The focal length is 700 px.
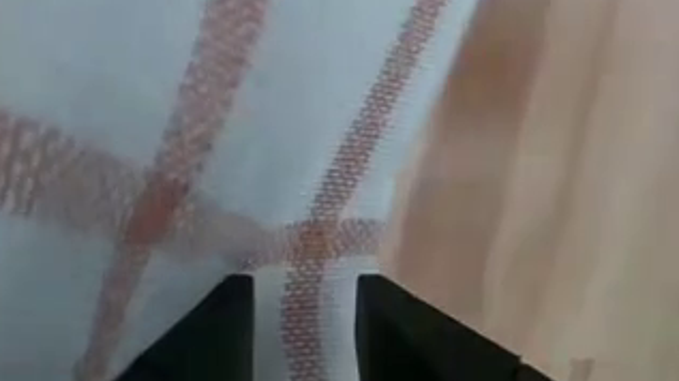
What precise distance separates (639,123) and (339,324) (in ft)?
0.40

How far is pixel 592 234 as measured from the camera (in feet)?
0.69

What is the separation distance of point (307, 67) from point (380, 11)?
0.02 m

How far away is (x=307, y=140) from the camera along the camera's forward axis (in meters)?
0.13

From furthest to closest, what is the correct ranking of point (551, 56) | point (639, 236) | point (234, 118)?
point (639, 236) → point (551, 56) → point (234, 118)

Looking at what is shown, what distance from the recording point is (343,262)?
13.9cm

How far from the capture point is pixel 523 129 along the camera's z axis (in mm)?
176

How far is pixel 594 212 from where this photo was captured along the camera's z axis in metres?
0.21

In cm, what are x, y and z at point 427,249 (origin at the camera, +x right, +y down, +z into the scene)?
(1.9, 1.4, 16.3)

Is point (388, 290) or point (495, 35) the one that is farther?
point (495, 35)

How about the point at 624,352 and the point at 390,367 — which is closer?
the point at 390,367

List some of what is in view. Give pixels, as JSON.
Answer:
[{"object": "cloth", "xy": [303, 326]}]

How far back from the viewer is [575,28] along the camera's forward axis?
7.15 inches

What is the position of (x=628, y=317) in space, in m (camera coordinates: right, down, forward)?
(0.092, 0.041, 0.236)

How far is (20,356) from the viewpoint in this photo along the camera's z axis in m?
0.10

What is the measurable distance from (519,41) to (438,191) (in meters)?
0.04

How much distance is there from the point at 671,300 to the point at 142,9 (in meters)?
0.22

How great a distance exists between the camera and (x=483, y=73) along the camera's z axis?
6.31 inches
